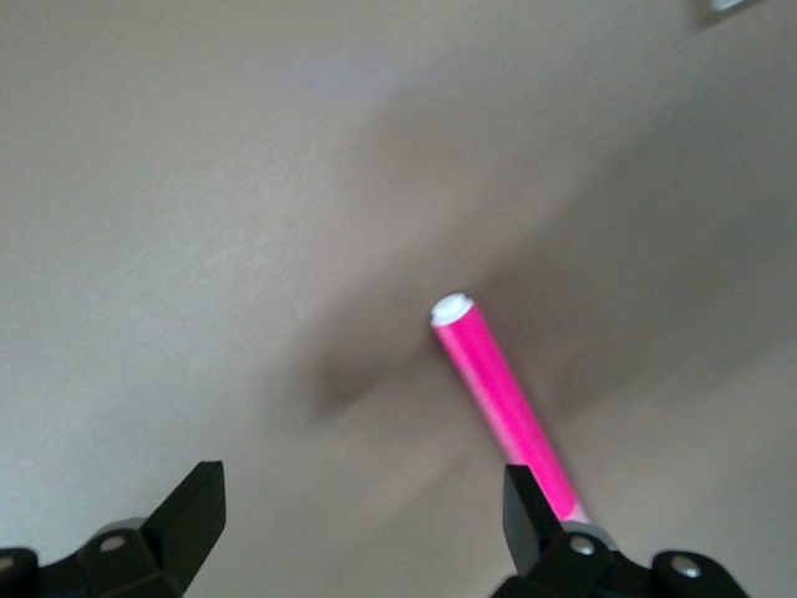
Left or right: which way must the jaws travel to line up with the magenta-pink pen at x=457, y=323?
right
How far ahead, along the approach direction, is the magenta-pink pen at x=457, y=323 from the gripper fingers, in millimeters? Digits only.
13
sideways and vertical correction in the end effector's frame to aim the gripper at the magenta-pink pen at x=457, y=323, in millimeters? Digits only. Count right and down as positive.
(31, -51)
